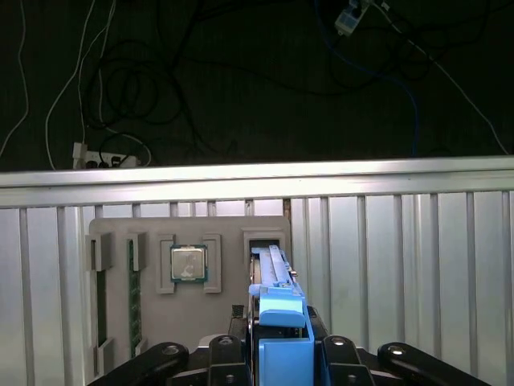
Quick check: width of the square silver processor chip? (Unit: m) Return JSON.
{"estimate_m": 0.036}

What depth does the camera see the silver-black metal disk at? (Unit: m) Return JSON.
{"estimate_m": 0.197}

Tell me the distance between the square silver processor chip located at column 189, row 264 and the silver-black metal disk located at column 255, row 273. (Unit: m) Return JSON.
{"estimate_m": 0.137}

